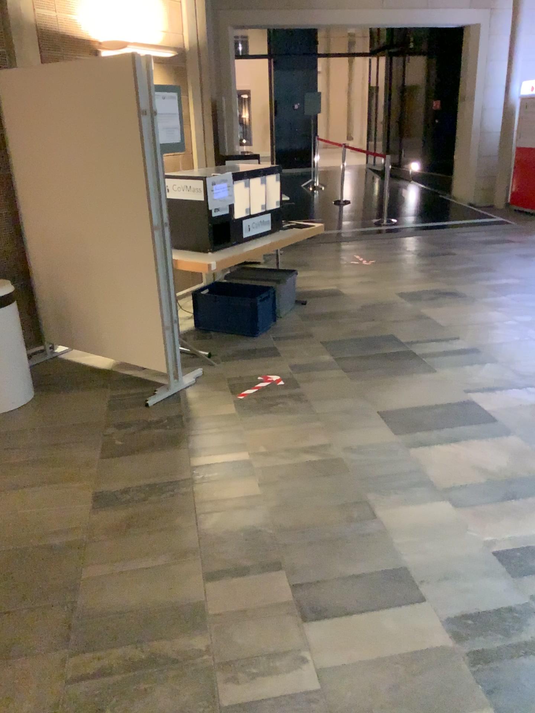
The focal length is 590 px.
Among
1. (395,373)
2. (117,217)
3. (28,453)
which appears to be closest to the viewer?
(28,453)

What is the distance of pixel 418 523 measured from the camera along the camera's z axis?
243 centimetres

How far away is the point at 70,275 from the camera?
394cm

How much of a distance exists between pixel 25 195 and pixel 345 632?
334 centimetres

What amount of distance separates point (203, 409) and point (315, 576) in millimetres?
1522

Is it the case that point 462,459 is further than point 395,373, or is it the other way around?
point 395,373

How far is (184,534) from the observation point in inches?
95.7

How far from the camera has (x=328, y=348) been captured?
14.4ft

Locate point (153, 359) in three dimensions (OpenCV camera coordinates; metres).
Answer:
(-0.71, 0.07, 3.70)

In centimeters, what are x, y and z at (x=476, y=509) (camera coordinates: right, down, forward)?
(89, 68, 251)

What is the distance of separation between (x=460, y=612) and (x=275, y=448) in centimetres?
128

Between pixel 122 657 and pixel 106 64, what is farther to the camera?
pixel 106 64

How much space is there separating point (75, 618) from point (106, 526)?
0.50 meters

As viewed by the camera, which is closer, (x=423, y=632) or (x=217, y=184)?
(x=423, y=632)

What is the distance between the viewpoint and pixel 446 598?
6.72 feet

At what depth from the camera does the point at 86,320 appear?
400 cm

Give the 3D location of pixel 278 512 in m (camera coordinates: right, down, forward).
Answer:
(0.05, 0.71, 2.55)

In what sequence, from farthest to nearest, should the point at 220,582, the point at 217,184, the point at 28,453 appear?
the point at 217,184 > the point at 28,453 > the point at 220,582

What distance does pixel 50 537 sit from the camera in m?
2.44

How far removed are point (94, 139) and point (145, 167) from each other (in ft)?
1.37

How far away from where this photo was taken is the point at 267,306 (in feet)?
15.9

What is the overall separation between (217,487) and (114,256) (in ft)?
5.43

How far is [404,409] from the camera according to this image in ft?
11.2
